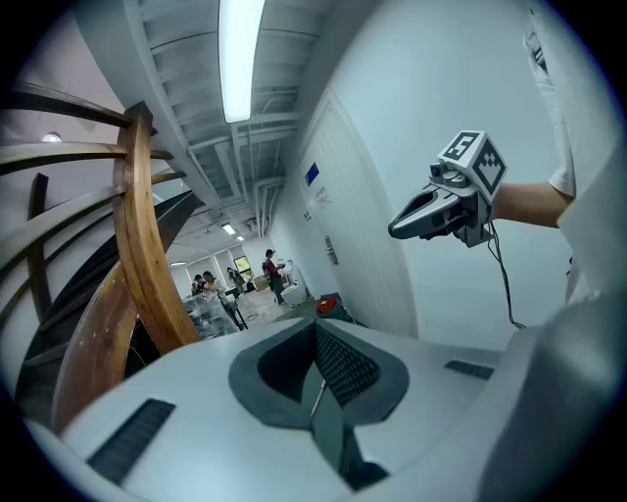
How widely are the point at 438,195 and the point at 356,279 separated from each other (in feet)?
4.45

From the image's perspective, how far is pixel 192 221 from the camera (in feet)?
7.99

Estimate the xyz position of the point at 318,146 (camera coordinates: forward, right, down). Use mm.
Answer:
(1139, 46, -888)

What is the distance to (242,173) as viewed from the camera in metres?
1.64

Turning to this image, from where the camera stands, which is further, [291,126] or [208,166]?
[208,166]

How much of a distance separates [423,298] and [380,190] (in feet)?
2.35

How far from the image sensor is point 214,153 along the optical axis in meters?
1.41

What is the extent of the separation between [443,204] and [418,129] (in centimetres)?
64.1

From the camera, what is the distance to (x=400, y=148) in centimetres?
58.5

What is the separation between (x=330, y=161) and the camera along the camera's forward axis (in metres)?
1.09

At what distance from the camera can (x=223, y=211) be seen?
3305 millimetres

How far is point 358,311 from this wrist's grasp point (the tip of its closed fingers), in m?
1.76

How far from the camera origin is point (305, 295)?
3638mm

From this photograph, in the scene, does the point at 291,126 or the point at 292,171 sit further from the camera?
the point at 292,171

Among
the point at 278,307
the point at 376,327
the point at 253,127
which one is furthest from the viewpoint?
the point at 278,307

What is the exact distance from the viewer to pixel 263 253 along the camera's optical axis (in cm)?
443.0

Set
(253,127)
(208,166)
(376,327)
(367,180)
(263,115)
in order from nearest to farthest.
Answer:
(367,180)
(263,115)
(253,127)
(376,327)
(208,166)

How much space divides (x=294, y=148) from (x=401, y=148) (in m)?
1.33

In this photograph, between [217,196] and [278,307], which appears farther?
[278,307]

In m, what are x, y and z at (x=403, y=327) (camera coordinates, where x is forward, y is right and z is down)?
(1.013, 0.730, 0.651)

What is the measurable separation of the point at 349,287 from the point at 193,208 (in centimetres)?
210.1

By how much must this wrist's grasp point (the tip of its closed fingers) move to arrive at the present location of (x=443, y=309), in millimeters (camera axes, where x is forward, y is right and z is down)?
(544, 739, 299)

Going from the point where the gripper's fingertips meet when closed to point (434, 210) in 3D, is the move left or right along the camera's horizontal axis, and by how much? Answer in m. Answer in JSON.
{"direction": "right", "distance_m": 0.145}

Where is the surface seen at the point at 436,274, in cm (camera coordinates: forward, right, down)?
(65.2, 65.7, 13.8)

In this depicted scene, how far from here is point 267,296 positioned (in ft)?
15.64

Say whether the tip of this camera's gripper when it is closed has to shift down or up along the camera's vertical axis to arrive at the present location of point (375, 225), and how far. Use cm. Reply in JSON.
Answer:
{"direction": "up", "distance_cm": 20.6}

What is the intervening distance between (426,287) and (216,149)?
2.03 metres
